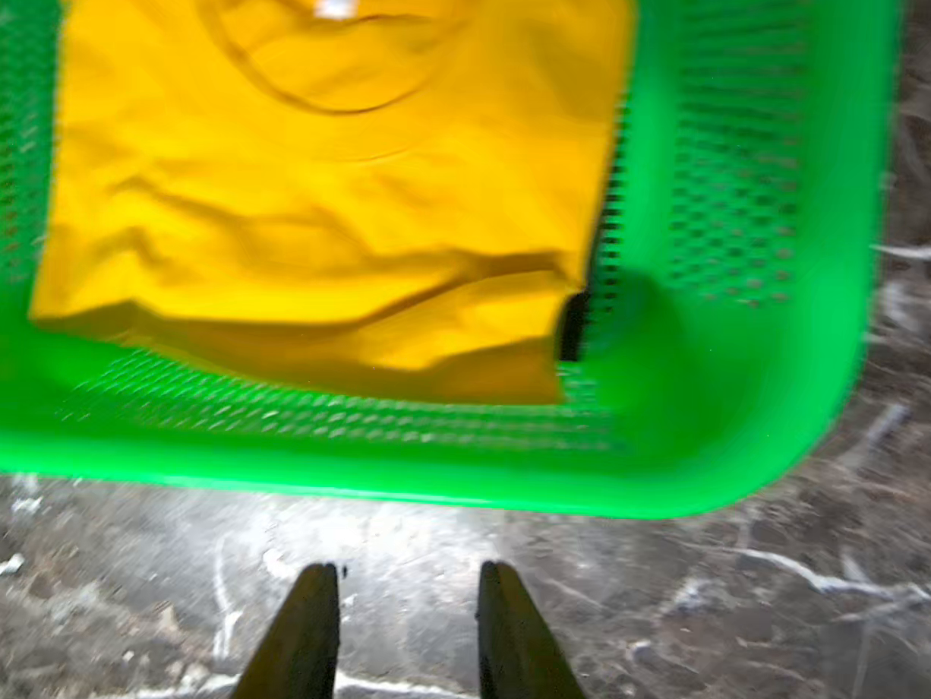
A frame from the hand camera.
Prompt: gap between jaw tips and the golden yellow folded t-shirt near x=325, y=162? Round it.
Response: 16 centimeters.

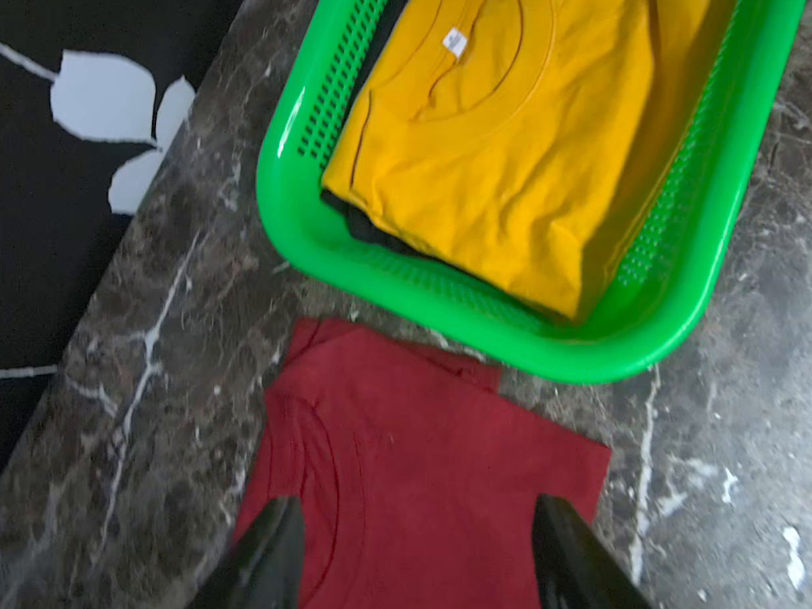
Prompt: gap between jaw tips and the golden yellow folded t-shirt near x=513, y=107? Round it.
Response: 26 centimeters.

